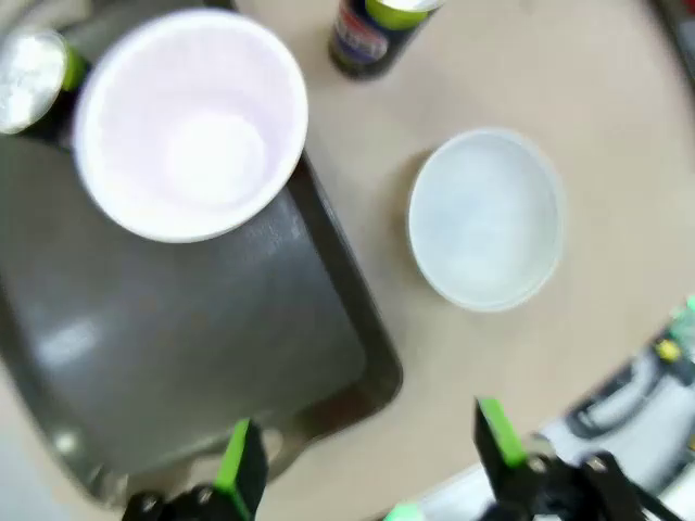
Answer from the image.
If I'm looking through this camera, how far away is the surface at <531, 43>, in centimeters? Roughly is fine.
28 cm

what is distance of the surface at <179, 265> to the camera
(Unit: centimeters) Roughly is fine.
24 cm

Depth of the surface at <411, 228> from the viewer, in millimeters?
252 mm

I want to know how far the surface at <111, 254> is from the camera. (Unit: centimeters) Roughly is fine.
23 cm

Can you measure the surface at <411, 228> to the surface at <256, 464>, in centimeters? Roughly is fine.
18 cm

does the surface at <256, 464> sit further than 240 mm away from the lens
No

